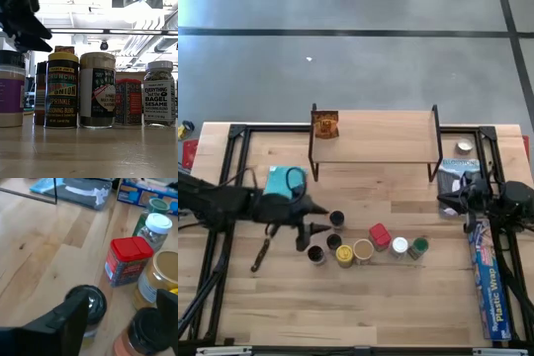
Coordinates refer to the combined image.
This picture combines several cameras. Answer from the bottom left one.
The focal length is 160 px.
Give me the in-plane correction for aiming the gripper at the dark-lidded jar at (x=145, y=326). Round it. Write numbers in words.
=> right by three centimetres, then down by five centimetres
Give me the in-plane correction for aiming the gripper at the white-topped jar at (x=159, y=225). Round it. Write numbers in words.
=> right by eight centimetres, then up by three centimetres
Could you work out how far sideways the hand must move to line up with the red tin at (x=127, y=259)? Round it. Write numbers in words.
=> right by two centimetres
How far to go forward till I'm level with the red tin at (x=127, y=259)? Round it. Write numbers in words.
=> fourteen centimetres
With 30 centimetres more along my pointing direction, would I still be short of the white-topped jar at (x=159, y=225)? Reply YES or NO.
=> NO
